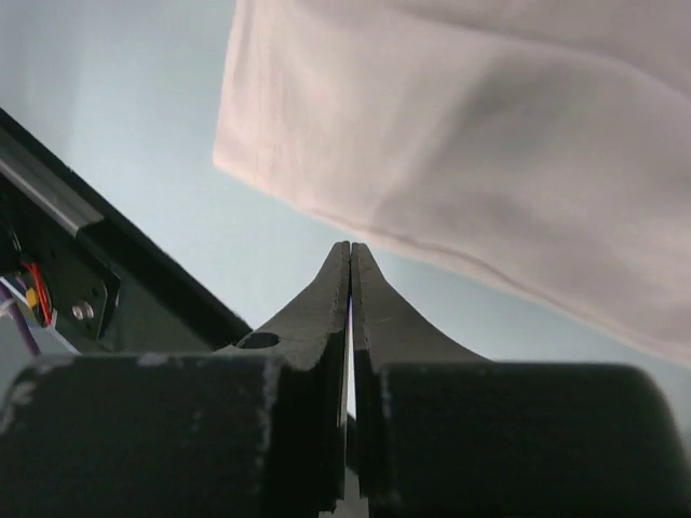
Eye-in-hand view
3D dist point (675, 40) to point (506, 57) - 47 mm
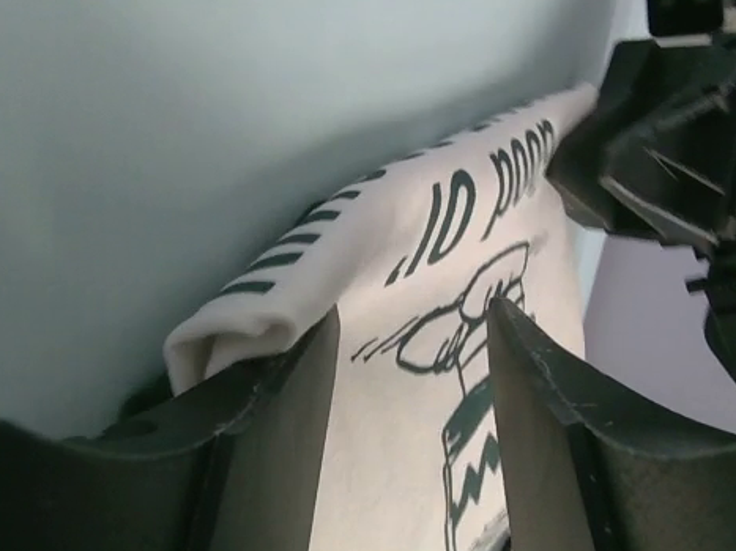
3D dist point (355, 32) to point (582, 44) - 231 mm
